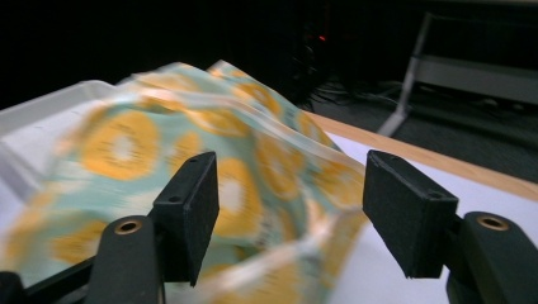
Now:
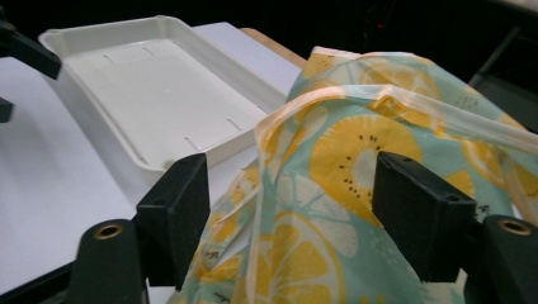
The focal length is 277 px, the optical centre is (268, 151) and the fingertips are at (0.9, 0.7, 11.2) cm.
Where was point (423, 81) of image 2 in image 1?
[184, 81]
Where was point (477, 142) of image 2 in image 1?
[205, 111]
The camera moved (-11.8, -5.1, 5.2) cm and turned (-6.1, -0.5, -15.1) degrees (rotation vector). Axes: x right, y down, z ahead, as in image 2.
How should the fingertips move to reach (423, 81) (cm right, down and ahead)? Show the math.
Same point in image 1: (184, 81)
Lens distortion: small
Without the rotation = (184, 81) rotated by (6.1, 0.5, 15.1) degrees = (209, 29)
Parallax in x = 209 - 423 = -214 px
Pixels from centre = 209 - 268 = -59 px
Depth = (focal length × move right - pixels from centre × move ahead) / parallax = (277 × (-11.8) - (-59) × 5.2) / (-214) = (-3268.6 - (-306.8)) / (-214) = -2961.8 / (-214) = 13.8 cm
Right of the camera = (x - centre x) × depth / focal length = (423 - 268) × 13.8 / 277 = 7.7 cm
Down from the camera = (y - centre y) × depth / focal length = (81 - 151) × 13.8 / 277 = -3.5 cm
Offset = (right, down, depth) - fingertips = (7.7, -3.5, 13.8) - (0.9, 0.7, 11.2) = (6.8, -4.2, 2.6) cm
Would closing now pinch that exact spot? no
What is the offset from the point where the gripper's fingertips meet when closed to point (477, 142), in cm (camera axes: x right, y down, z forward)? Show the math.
Same point in image 1: (205, 111)
Lens distortion: small
Without the rotation = (205, 111) rotated by (6.1, 0.5, 15.1) degrees = (223, 66)
Parallax in x = 223 - 477 = -254 px
Pixels from centre = 223 - 268 = -45 px
Depth = (focal length × move right - pixels from centre × move ahead) / parallax = (277 × (-11.8) - (-45) × 5.2) / (-254) = (-3268.6 - (-234)) / (-254) = -3034.6 / (-254) = 11.9 cm
Right of the camera = (x - centre x) × depth / focal length = (477 - 268) × 11.9 / 277 = 9.0 cm
Down from the camera = (y - centre y) × depth / focal length = (142 - 151) × 11.9 / 277 = -0.4 cm
Offset = (right, down, depth) - fingertips = (9.0, -0.4, 11.9) - (0.9, 0.7, 11.2) = (8.1, -1.1, 0.7) cm
Would closing now pinch that exact spot? no
